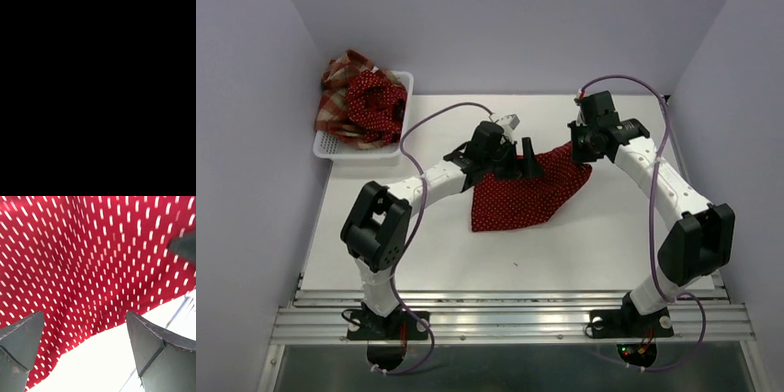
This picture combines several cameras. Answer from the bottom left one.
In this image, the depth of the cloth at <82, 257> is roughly 23.4 centimeters.
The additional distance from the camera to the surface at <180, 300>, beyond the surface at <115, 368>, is 23.4 centimeters.
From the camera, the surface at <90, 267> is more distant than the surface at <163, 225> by 6.4 centimeters.
